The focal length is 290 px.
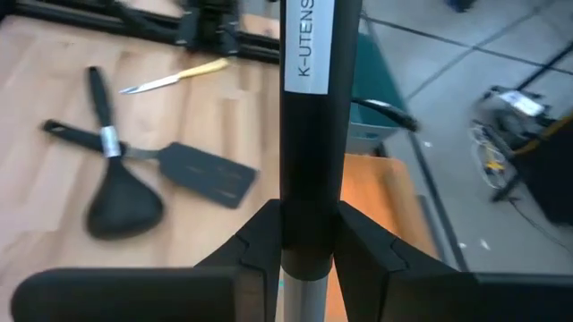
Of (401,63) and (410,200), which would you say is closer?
(410,200)

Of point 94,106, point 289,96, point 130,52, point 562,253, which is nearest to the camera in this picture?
point 289,96

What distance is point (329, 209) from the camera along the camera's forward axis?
90mm

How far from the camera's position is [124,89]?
51.7 centimetres

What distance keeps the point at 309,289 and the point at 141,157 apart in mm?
426

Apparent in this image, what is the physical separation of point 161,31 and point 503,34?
4.437 m

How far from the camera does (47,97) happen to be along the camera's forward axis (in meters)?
0.467

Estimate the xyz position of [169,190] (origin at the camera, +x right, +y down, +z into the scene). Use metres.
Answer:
(-0.175, 0.041, 0.443)

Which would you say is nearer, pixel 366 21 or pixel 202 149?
pixel 202 149

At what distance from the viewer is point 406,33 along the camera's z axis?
2.876 meters

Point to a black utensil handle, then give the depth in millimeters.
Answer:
(310, 133), 80 millimeters

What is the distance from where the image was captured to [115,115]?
19.08 inches

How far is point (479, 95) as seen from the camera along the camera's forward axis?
8.579 ft

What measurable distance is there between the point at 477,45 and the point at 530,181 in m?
1.911

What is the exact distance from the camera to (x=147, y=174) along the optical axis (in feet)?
1.462

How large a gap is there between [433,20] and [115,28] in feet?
11.824

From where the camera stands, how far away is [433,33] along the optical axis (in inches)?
120.11

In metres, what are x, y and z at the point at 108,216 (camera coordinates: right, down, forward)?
(-0.222, 0.067, 0.365)
